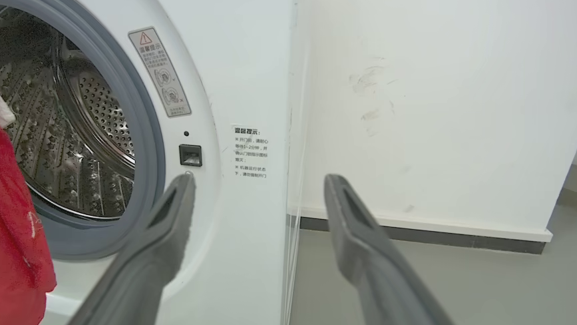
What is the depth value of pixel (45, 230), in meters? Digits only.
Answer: 0.419
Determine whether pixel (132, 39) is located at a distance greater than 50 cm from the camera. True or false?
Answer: False.
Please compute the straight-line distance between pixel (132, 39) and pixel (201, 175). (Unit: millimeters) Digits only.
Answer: 141
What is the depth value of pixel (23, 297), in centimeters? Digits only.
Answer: 27.4
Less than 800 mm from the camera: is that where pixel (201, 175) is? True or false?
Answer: True.
